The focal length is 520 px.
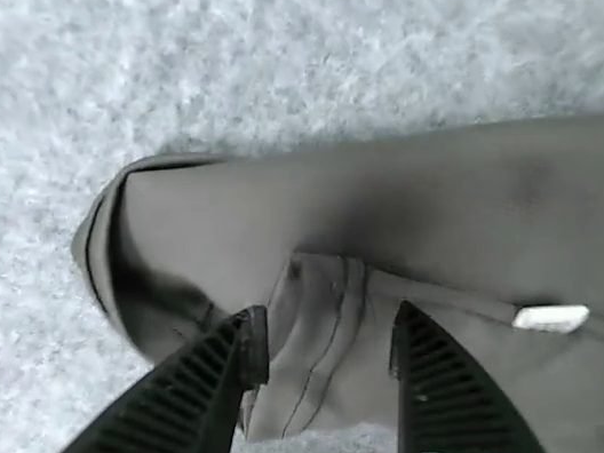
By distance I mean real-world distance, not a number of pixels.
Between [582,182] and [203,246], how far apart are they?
0.315 feet

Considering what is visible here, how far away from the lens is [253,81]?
0.437 feet

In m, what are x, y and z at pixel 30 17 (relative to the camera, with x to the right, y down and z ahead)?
(-0.066, -0.050, 0.125)

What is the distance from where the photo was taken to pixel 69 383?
7.67 inches

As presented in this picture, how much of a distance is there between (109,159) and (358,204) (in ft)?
0.230

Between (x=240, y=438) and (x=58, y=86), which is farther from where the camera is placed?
(x=240, y=438)

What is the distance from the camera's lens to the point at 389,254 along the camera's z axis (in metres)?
0.139

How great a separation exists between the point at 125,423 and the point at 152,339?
0.065 metres

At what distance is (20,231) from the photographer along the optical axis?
0.517 ft

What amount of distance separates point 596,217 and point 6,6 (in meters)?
0.153

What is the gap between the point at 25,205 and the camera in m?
0.152

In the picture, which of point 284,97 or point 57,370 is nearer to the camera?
point 284,97

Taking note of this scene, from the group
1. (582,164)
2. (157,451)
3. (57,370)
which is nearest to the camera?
(157,451)

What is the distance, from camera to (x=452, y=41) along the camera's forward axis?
0.422 feet

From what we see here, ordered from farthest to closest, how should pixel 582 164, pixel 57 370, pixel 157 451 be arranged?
pixel 57 370 > pixel 582 164 > pixel 157 451

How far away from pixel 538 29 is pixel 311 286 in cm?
8.4

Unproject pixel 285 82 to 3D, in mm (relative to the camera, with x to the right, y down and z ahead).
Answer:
(-4, -37, 133)

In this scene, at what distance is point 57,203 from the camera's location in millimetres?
152

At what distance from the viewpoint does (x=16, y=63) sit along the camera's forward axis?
0.131m

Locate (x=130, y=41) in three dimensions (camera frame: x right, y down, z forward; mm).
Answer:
(-42, -45, 128)

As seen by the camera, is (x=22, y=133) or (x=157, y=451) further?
(x=22, y=133)

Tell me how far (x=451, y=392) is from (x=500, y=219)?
0.055 metres

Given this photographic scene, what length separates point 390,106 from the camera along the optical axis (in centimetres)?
13.7
